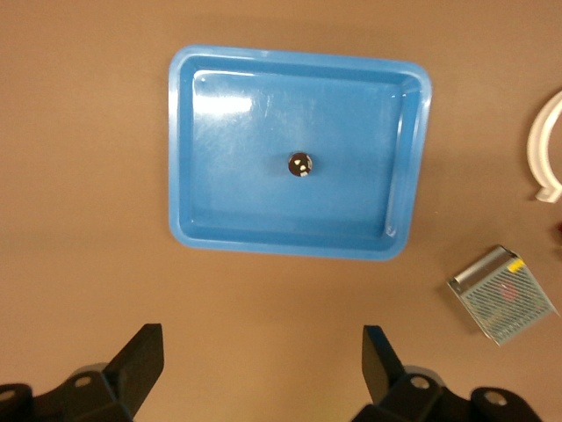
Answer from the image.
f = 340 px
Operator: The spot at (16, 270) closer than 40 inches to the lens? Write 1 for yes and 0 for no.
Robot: 1
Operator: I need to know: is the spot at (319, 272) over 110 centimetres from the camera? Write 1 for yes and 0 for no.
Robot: 0
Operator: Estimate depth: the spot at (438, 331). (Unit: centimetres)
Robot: From the viewpoint of this photo, the spot at (438, 331) is 55.3 centimetres away.
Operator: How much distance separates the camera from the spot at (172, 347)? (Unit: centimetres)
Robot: From the viewpoint of this photo, the spot at (172, 347) is 55.4 centimetres away.
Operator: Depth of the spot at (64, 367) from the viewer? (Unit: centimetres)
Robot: The distance between the lens and the spot at (64, 367) is 56.0 centimetres.
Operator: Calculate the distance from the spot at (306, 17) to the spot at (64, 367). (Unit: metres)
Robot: Straight-line distance, the spot at (306, 17) to the spot at (64, 367): 0.654 metres.
